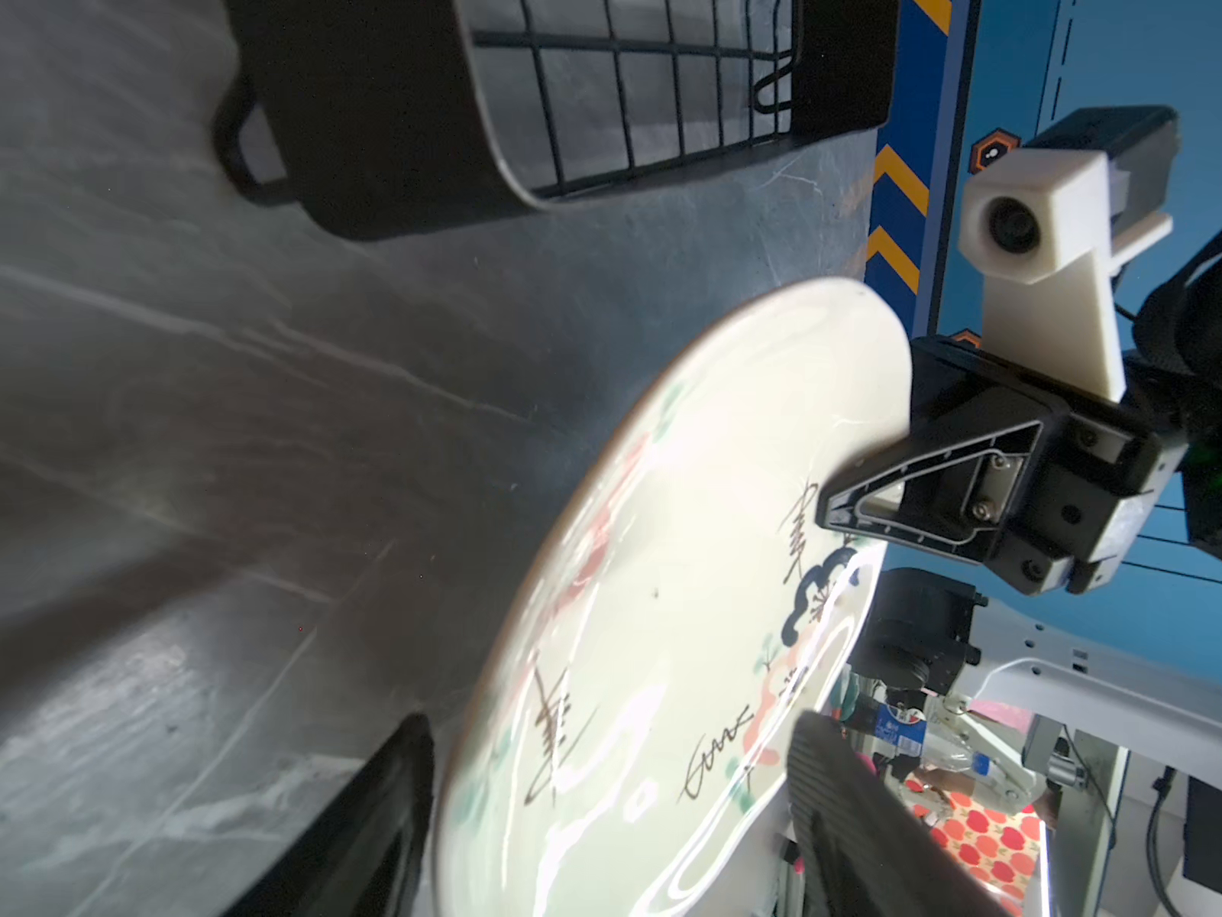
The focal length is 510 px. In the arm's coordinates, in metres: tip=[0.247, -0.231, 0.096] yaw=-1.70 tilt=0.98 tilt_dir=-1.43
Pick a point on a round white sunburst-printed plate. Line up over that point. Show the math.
Round white sunburst-printed plate: pixel (692, 603)
Spot straight below the gripper: (550, 703)
Error right in the picture ≈ 0.064 m
Error up in the picture ≈ -0.009 m, ignoring height (the point only appears above the landing spot because of the viewpoint)
Picture right, in the arm's axes = (cos(yaw), sin(yaw)) = (cos(-1.70), sin(-1.70)) = (-0.129, -0.992)
Picture up, in the arm's axes = (-sin(yaw), cos(yaw)) = (0.992, -0.129)
Move = error right × picture right + error up × picture up = 0.064 × (-0.129, -0.992) + (-0.009) × (0.992, -0.129) = (-0.017, -0.062) m
Goal = tip + move = (0.247, -0.231) + (-0.017, -0.062) = (0.230, -0.293) m
Length of the move = √((-0.017)² + (-0.062)²) = 0.064 m
Lined up to begin with (within 0.02 m)? 0.064 ≥ 0.02, so no
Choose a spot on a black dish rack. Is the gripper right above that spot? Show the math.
Black dish rack: pixel (447, 112)
Spot straight below the gripper: (550, 703)
Error right in the picture ≈ -0.021 m
Error up in the picture ≈ 0.094 m
Picture right, in the arm's axes = (cos(yaw), sin(yaw)) = (cos(-1.70), sin(-1.70)) = (-0.129, -0.992)
Picture up, in the arm's axes = (-sin(yaw), cos(yaw)) = (0.992, -0.129)
Move = error right × picture right + error up × picture up = -0.021 × (-0.129, -0.992) + 0.094 × (0.992, -0.129) = (0.096, 0.009) m
Goal = tip + move = (0.247, -0.231) + (0.096, 0.009) = (0.343, -0.222) m
Length of the move = √(0.096² + 0.009²) = 0.096 m
Lined up (within 0.02 m)? 0.096 ≥ 0.02, so no
